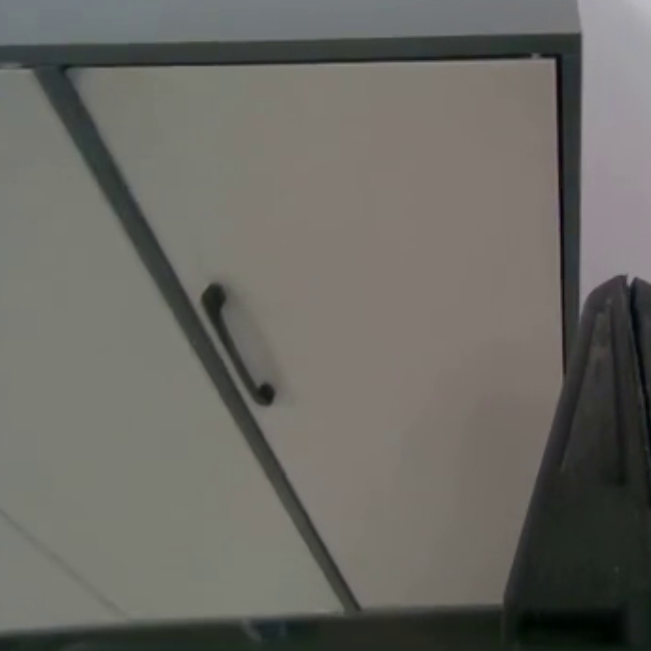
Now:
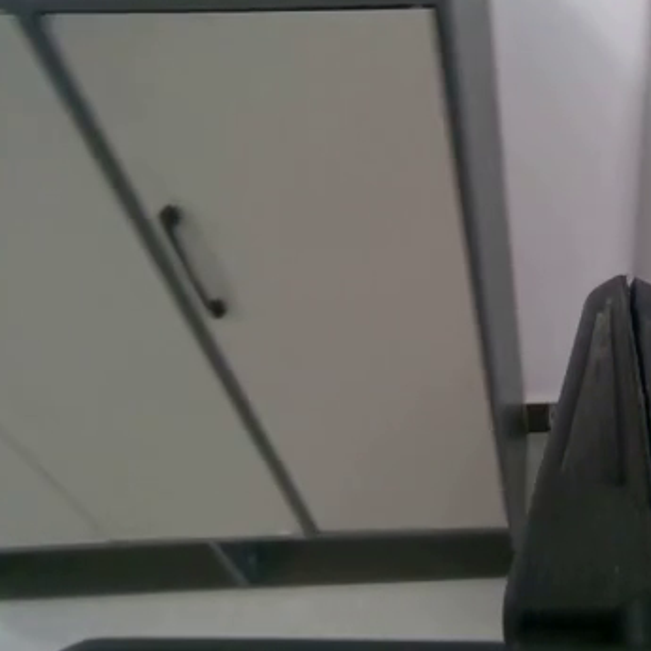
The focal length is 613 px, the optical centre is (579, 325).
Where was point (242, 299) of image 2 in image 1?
[293, 383]
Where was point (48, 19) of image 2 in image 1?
[75, 74]
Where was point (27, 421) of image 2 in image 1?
[38, 509]
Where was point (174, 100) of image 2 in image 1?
[226, 165]
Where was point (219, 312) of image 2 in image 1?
[267, 398]
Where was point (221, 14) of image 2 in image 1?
[291, 63]
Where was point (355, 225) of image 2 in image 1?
[435, 303]
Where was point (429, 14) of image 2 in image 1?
[554, 65]
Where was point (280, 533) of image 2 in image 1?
[318, 611]
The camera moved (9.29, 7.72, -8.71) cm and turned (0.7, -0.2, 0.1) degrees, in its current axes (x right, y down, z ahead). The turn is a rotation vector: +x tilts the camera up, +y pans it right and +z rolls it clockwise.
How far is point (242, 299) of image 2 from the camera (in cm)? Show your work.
Same point in image 1: (293, 383)
Lens distortion: small
Corrected for the turn = (293, 383) rotated by (-0.7, 0.2, -0.1) degrees = (295, 391)
Parallax in y = 391 − 299 = 92 px
Pixels from centre = 391 − 325 = 66 px
Depth = (focal length × move down − pixels from centre × move ahead) / parallax = (613 × 7.72 − 66 × (-8.71)) / 92 = (4732.36 − (-574.86)) / 92 = 5307.22 / 92 = 57.7 cm
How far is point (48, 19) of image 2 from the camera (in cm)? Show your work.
Same point in image 1: (75, 74)
Lens distortion: too large to triangulate
Estimated depth ≈ 41.6 cm
